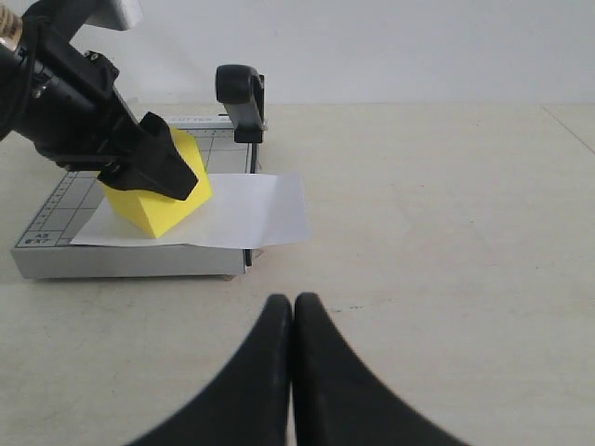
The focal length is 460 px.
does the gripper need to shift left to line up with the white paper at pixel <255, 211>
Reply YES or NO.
YES
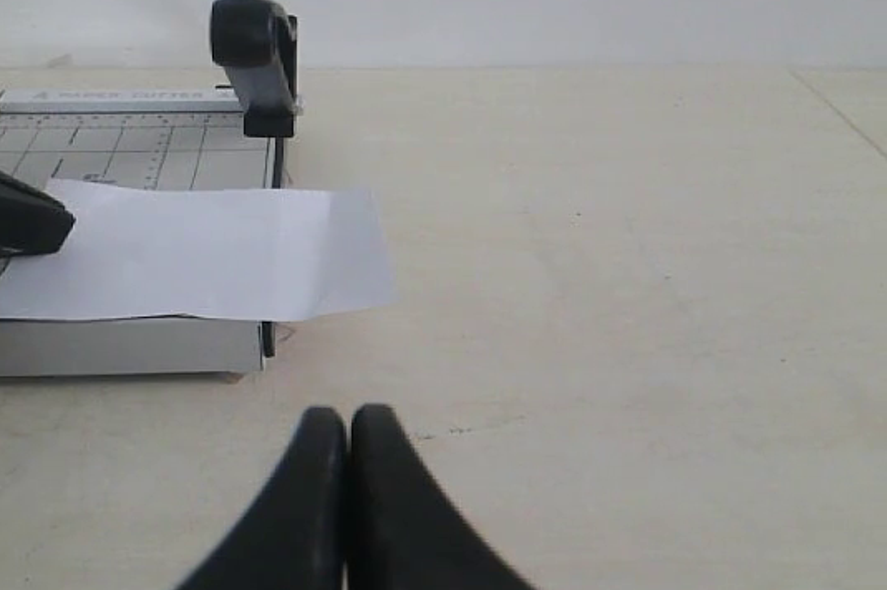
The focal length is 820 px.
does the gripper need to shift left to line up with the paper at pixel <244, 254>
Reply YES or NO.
YES
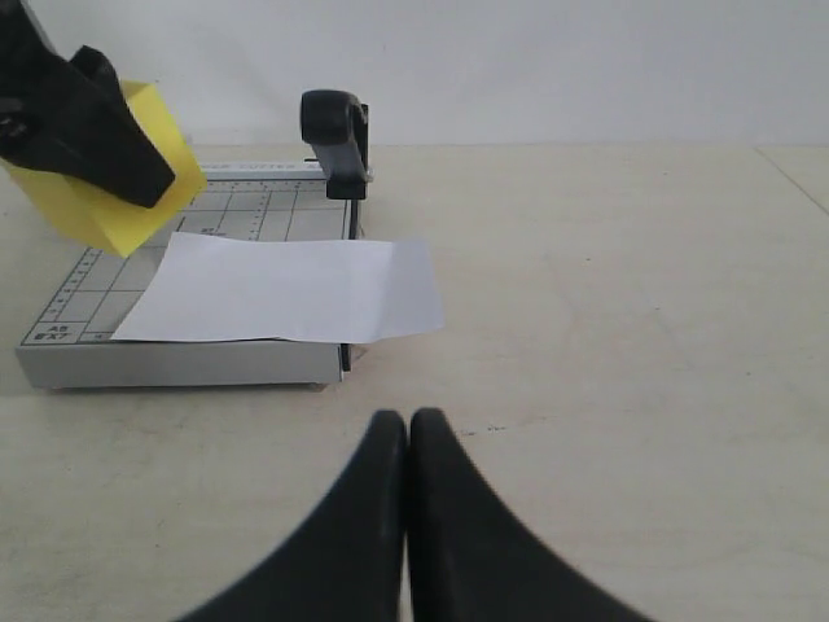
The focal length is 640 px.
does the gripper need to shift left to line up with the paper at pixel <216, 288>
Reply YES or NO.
YES
